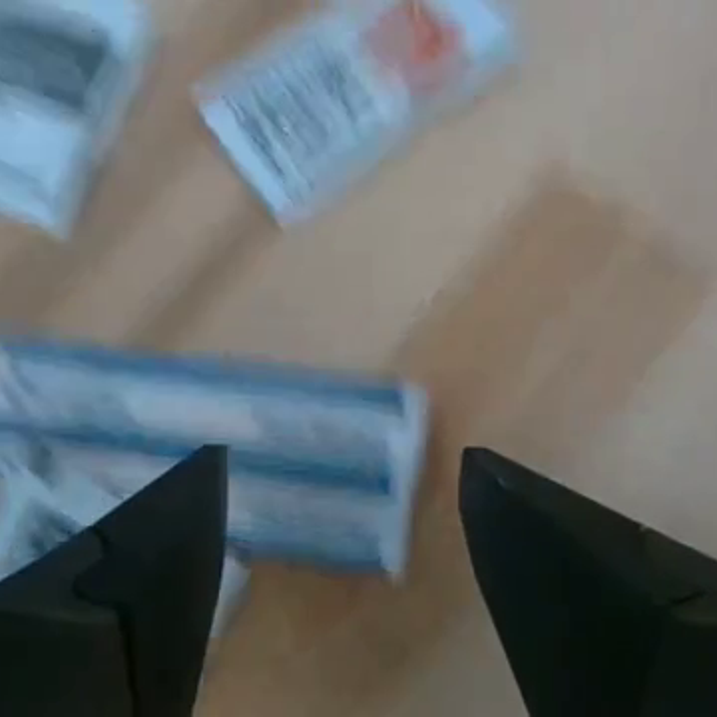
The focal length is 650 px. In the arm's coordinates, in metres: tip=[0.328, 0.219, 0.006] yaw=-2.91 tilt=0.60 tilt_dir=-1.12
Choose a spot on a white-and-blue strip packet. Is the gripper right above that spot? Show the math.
White-and-blue strip packet: at (287, 423)
Where the gripper would land: (351, 474)
Error right in the image ≈ -0.012 m
Error up in the image ≈ 0.010 m
Image right, in the arm's axes = (cos(yaw), sin(yaw)) = (cos(-2.91), sin(-2.91)) = (-0.973, -0.230)
Image up, in the arm's axes = (-sin(yaw), cos(yaw)) = (0.230, -0.973)
Move = error right × image right + error up × image up = -0.012 × (-0.973, -0.230) + 0.010 × (0.230, -0.973) = (0.014, -0.007) m
Target = tip + move = (0.328, 0.219) + (0.014, -0.007) = (0.342, 0.212) m
Distance to move = √(0.014² + (-0.007)²) = 0.016 m
Lined up (within 0.02 m)? 0.016 < 0.02, so yes
